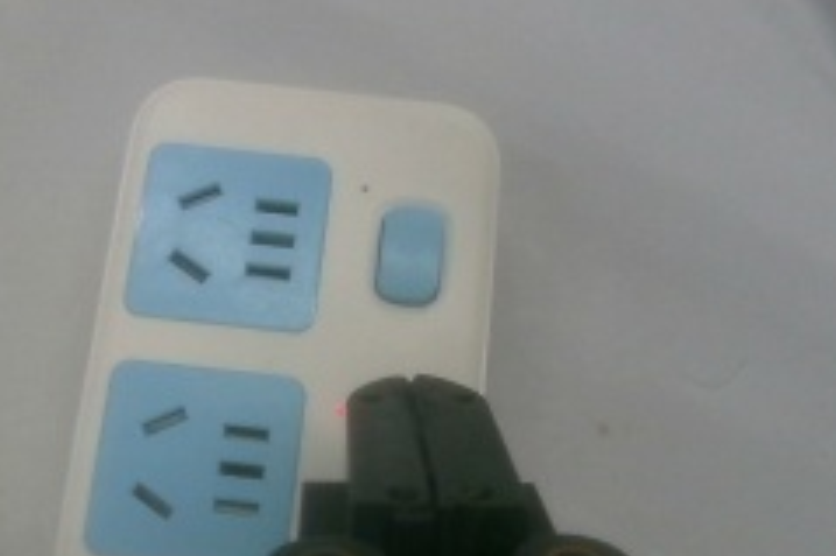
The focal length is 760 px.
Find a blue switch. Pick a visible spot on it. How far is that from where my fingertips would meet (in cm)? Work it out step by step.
Where the fingertips would meet: at (401, 446), depth ~ 11.2 cm
Blue switch: at (407, 253), depth ~ 13.8 cm
Ahead = object depth - fingertip depth = 13.8 - 11.2 = 2.6 cm
Right of the fingertips ~ 0.3 cm
Down from the fingertips ~ -3.3 cm
Total distance = sqrt(ahead**2 + right**2 + down**2) = sqrt(2.6**2 + 0.3**2 + (-3.3)**2) = 4.2 cm
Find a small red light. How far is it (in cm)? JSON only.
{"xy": [348, 410], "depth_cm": 10.0}
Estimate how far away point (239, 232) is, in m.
0.138
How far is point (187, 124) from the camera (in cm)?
14.3
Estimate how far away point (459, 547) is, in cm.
7.9
